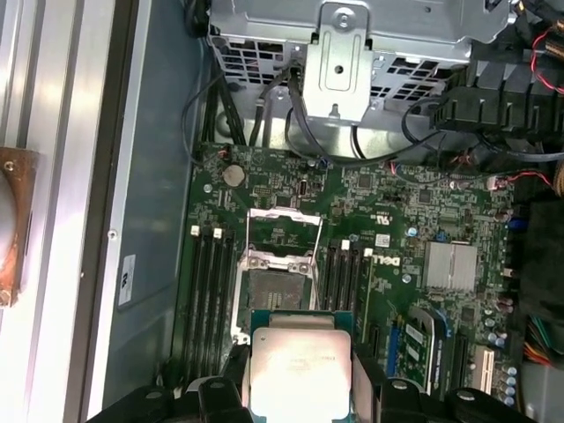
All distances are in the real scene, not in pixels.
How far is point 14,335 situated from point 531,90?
1.679 feet

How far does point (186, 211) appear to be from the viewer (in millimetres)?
328

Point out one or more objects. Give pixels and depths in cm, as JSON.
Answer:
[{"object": "black-framed socket", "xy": [275, 285], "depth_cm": 32.4}, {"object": "cpu", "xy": [300, 359], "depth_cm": 14.7}]

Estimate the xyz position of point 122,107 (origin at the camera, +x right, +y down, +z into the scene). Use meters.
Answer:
(-0.082, -0.056, 0.180)

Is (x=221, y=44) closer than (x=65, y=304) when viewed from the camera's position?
Yes

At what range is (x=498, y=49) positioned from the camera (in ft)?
0.82

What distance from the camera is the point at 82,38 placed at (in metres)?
0.36

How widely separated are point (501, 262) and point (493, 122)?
0.14 m

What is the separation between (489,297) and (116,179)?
13.01 inches

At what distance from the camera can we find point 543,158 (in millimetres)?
243

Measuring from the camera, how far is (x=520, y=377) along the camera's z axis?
1.042 ft

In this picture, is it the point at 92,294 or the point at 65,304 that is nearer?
the point at 92,294

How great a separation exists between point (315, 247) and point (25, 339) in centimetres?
30.7

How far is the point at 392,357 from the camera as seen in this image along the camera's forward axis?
317 millimetres

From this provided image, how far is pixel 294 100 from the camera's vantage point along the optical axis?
26.1cm

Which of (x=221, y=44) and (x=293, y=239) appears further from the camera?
(x=293, y=239)

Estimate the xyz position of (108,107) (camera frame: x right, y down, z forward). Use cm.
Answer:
(-8.9, -5.6, 18.0)

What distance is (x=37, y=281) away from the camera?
350mm
